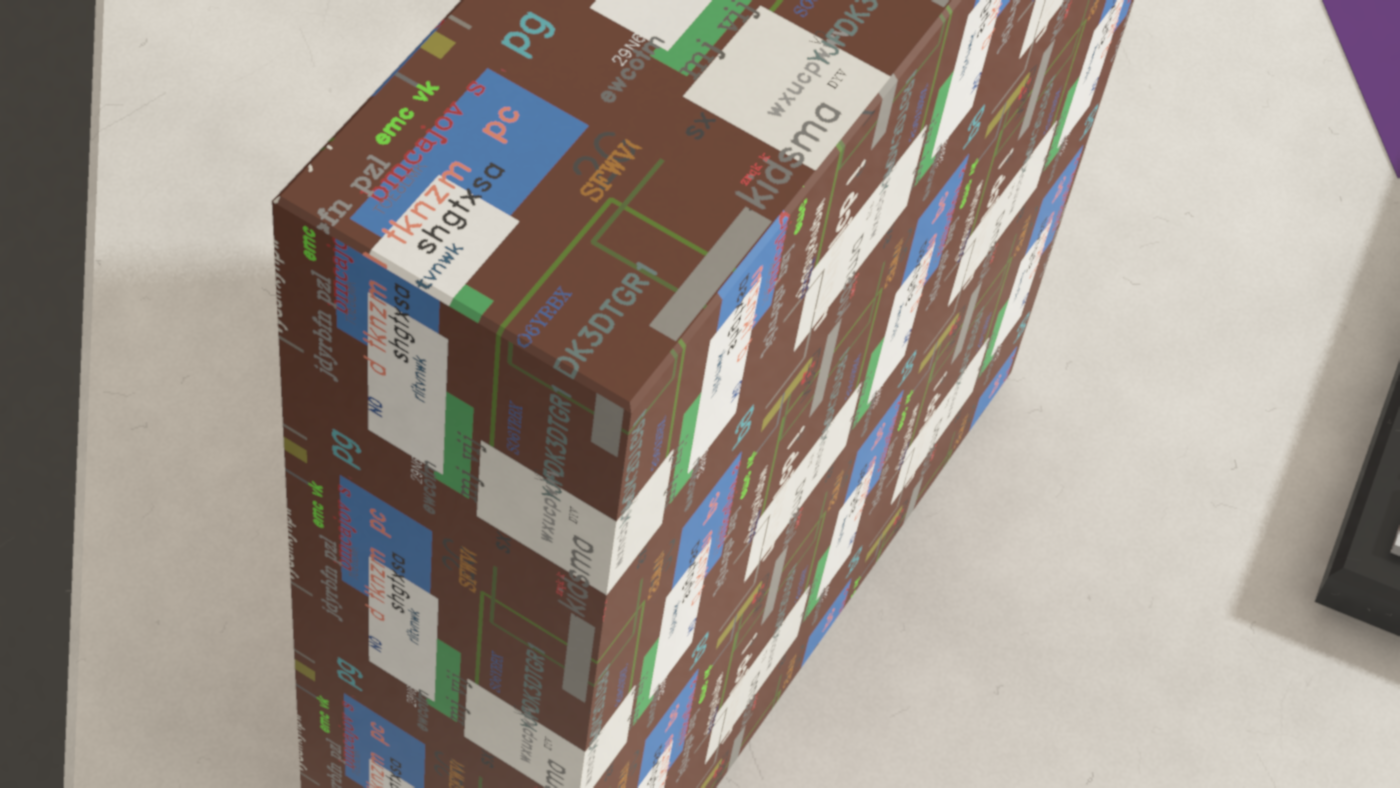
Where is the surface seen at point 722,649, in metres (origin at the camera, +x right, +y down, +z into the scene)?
(0.004, 0.042, 0.474)

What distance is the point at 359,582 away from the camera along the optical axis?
42.3 cm

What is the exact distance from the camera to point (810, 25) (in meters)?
0.380

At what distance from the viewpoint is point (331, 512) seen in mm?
412

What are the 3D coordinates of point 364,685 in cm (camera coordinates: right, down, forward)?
(-5.2, 4.5, 45.0)

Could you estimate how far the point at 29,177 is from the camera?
1416mm

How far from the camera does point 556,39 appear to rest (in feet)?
1.230

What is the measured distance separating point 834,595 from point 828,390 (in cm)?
11.1

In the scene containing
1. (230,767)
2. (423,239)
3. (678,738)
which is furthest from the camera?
(230,767)

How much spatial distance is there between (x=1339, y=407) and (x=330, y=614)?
0.822ft

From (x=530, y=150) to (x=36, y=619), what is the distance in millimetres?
969

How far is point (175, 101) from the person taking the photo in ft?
2.022

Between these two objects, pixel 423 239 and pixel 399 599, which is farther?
pixel 399 599

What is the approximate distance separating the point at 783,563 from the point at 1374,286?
0.195 metres

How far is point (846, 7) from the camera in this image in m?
0.382

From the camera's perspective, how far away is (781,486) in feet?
1.469

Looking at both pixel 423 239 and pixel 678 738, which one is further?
pixel 678 738

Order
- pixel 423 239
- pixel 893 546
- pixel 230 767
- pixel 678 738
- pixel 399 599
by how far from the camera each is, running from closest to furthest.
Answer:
pixel 423 239, pixel 399 599, pixel 678 738, pixel 230 767, pixel 893 546

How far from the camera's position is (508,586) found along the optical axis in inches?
15.63

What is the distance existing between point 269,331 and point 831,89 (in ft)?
0.780

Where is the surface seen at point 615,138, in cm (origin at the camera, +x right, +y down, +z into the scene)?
(-1.1, -3.2, 36.7)

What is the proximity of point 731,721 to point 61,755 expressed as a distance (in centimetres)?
79.2

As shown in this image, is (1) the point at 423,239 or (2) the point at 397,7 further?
(2) the point at 397,7
